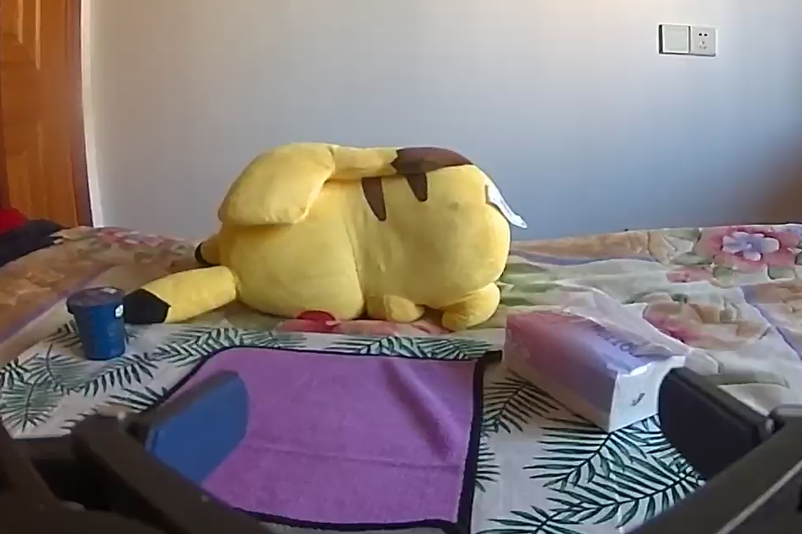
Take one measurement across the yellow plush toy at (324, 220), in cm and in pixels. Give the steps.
Actual span ≈ 21.5 cm
Endpoints: (323, 311), (326, 144)
Apparent span = √((326 - 323)² + (311 - 144)²) = 167 px
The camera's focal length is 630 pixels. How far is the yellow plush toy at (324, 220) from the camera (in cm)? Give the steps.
Distance from the camera = focal length · actual span / apparent span = 630 · 21.5 / 167 = 81.1 cm
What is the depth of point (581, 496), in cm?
39.9
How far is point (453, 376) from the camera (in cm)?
57.4
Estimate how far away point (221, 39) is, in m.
1.76
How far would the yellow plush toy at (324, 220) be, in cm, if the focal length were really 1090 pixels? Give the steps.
Distance from the camera = focal length · actual span / apparent span = 1090 · 21.5 / 167 = 140.3 cm
